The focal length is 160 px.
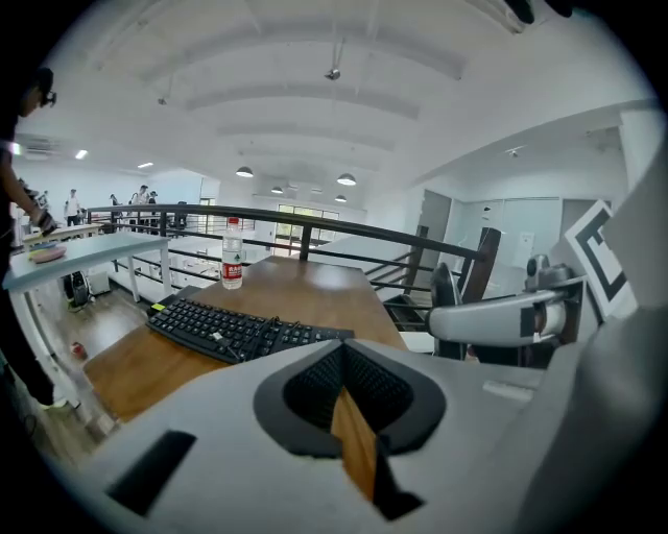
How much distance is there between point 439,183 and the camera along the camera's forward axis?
10.104 feet

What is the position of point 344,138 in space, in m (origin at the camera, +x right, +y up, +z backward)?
(0.162, 3.328, -3.517)

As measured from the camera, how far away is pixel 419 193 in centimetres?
328.2

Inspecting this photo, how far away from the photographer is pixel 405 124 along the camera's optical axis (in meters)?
2.665

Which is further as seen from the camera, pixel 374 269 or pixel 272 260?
pixel 374 269

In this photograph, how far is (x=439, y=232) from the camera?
3.525 m

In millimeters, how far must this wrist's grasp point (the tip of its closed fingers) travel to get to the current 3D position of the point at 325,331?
220

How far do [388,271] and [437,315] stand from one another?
262.5cm

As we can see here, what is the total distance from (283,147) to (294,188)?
1872mm

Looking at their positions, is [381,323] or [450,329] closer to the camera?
[450,329]

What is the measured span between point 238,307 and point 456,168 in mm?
2827

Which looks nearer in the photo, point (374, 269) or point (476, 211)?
point (374, 269)

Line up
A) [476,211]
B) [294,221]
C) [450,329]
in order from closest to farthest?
[450,329] < [294,221] < [476,211]

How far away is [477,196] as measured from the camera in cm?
279.8

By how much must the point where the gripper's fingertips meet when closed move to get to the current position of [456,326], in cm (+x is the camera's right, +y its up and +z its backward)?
(7.6, 0.8, 1.7)

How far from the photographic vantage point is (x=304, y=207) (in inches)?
246.19

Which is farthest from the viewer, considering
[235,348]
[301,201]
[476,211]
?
[301,201]

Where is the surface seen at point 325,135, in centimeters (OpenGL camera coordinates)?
(-36.0, 340.0, -346.5)

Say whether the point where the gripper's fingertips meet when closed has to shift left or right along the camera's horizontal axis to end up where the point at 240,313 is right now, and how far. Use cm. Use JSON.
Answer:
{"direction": "left", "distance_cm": 22.3}

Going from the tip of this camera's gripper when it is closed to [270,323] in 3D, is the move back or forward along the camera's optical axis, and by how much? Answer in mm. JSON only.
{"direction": "forward", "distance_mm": 185}

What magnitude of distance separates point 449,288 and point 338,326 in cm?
30.6

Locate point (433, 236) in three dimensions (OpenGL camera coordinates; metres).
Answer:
(2.356, 0.688, -3.548)

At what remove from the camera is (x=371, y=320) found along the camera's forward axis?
429 mm

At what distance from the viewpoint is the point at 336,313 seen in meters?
0.440

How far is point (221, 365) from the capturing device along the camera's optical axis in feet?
0.637

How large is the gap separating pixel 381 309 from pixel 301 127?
465.2 cm

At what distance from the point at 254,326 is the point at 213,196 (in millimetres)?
6088
